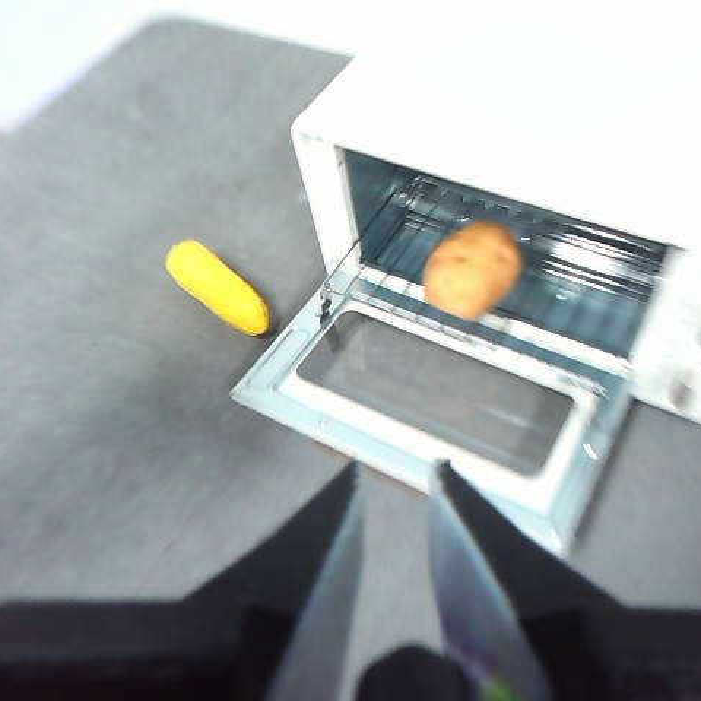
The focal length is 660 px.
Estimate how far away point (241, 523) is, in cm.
52.4
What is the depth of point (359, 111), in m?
0.483
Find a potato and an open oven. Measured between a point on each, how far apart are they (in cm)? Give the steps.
Potato: pixel (472, 269), depth ≈ 48.2 cm
Open oven: pixel (583, 132), depth ≈ 45.4 cm
Gap across the image ≈ 11.6 cm
Depth gap = 48.2 − 45.4 = 2.8 cm
Straight-line distance = √(gap across the image² + depth gap²) = √(11.6² + 2.8²) = 11.9 cm
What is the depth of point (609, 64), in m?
0.496
